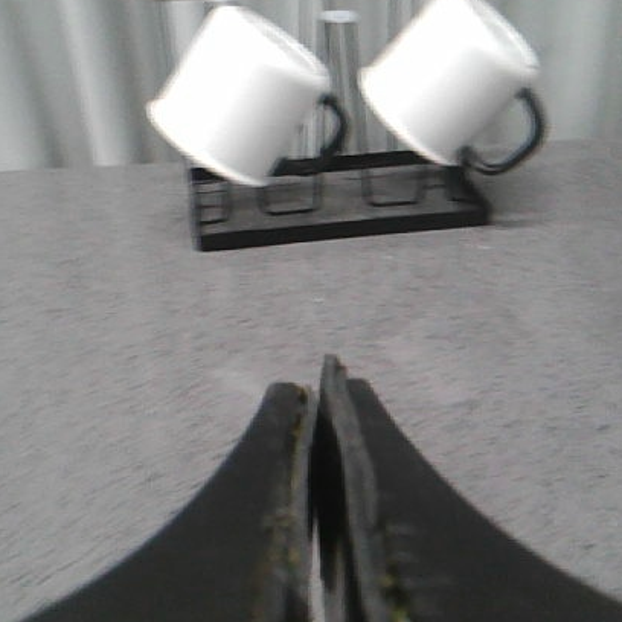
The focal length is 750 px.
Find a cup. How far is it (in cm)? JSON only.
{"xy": [246, 84], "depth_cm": 46.4}
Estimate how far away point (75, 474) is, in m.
0.362
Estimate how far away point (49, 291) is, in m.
0.510
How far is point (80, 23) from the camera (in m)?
0.641
